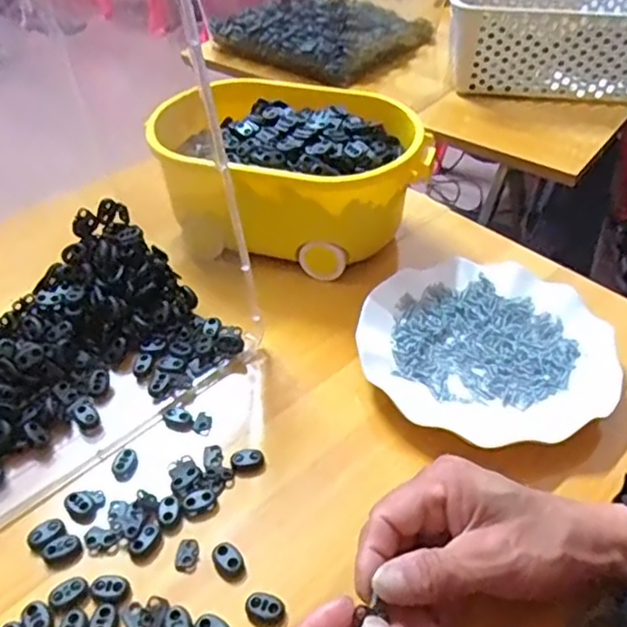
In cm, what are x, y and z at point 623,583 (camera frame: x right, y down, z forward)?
(15.3, 13.3, 32.5)

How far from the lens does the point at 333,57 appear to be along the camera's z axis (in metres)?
0.87

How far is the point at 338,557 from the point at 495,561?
106 mm

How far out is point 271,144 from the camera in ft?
1.82

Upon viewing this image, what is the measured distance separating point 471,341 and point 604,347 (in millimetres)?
96

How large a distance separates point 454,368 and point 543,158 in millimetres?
365

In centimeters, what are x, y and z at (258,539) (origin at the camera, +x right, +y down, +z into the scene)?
(-3.3, 13.6, 39.6)

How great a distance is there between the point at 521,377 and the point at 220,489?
0.748 ft

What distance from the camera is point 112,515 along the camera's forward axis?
1.343 feet

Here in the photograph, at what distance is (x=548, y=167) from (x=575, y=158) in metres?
0.03

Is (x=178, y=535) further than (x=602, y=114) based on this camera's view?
No

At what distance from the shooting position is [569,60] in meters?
0.82

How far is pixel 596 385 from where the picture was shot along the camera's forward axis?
46.1 centimetres

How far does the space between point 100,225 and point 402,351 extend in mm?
263

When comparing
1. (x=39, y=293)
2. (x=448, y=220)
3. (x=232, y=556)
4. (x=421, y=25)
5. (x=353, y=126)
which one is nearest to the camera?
(x=232, y=556)

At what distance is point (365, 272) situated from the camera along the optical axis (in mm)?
605

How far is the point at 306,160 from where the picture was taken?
53.7 cm

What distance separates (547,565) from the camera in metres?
0.31

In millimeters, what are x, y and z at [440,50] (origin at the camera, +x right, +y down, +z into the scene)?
(195, -405, 1012)

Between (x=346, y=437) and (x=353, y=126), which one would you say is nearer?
(x=346, y=437)

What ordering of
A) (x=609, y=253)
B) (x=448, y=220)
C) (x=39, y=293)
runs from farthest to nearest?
(x=609, y=253) → (x=448, y=220) → (x=39, y=293)

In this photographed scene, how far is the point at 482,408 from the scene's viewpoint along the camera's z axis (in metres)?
0.46

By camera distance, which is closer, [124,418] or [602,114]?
[124,418]
